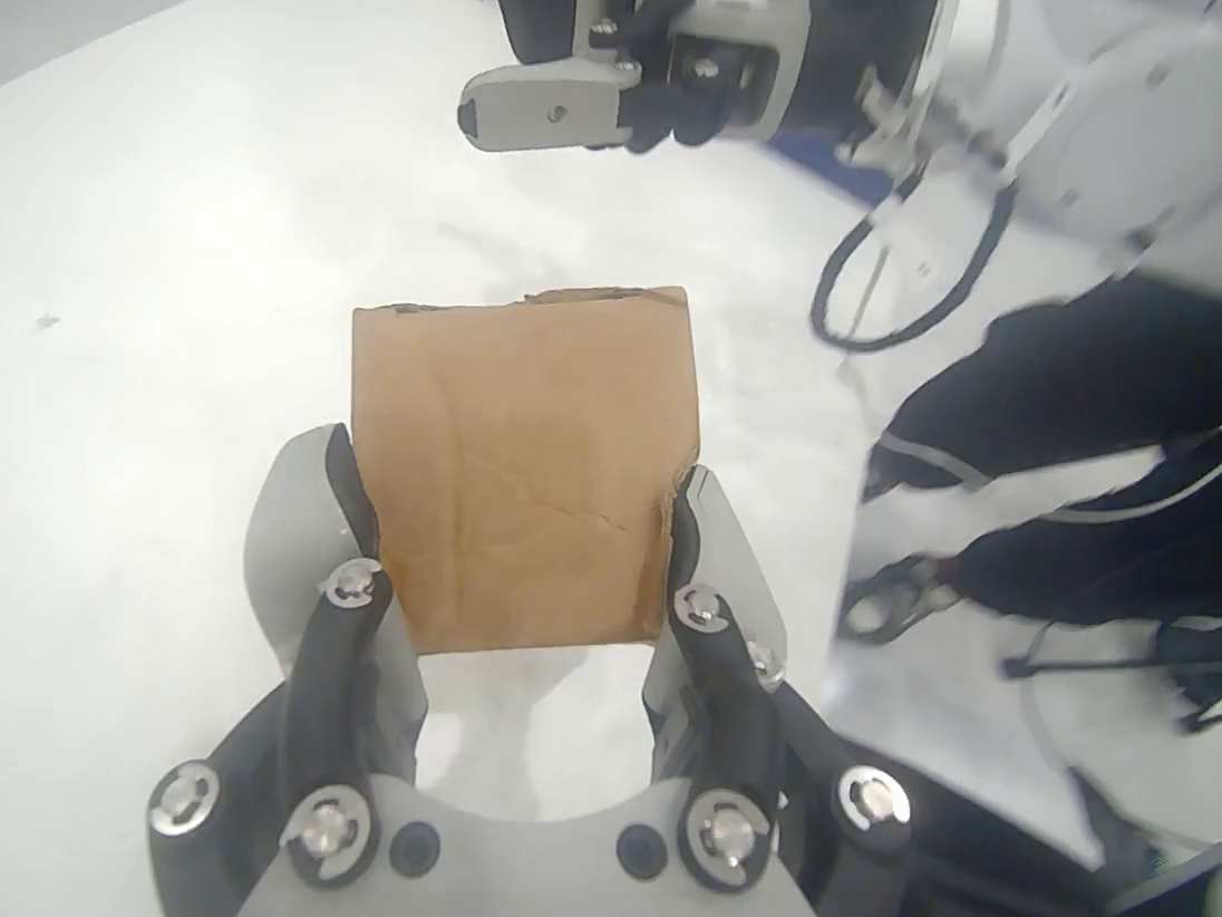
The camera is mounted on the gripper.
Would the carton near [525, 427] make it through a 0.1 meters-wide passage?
yes
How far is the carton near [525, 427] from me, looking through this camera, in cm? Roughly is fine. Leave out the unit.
12
